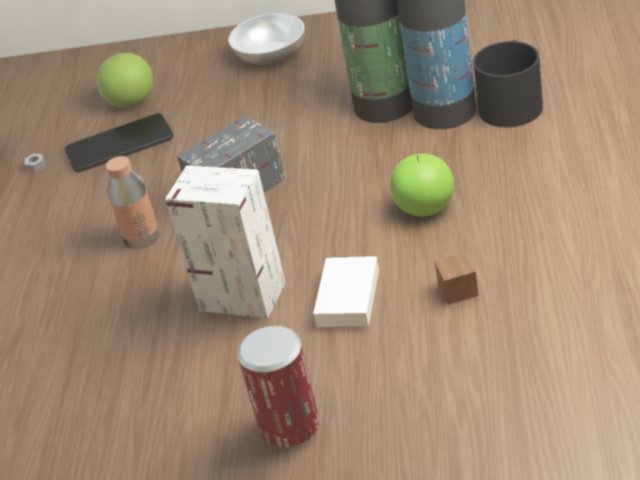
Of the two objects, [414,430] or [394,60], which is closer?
[414,430]

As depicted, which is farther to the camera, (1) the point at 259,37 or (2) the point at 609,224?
(1) the point at 259,37

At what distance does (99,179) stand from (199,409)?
507 mm

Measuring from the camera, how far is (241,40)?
2023 millimetres

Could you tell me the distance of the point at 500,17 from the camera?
78.15 inches

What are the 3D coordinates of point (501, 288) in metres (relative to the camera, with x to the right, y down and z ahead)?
(0.211, 0.056, 1.507)

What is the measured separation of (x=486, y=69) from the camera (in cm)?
178.6

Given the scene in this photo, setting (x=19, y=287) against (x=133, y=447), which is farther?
(x=19, y=287)

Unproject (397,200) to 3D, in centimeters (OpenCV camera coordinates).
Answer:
(9.7, -4.9, 161.2)

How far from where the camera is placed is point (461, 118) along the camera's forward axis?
177.2cm

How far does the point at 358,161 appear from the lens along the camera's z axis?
1.753 meters

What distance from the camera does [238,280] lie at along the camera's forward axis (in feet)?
4.950

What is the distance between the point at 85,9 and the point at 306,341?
858 millimetres

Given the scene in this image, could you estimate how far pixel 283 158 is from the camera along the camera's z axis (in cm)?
178.9

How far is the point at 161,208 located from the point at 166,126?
7.43 inches

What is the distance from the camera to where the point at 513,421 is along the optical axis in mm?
1345

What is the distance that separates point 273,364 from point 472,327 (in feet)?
0.914
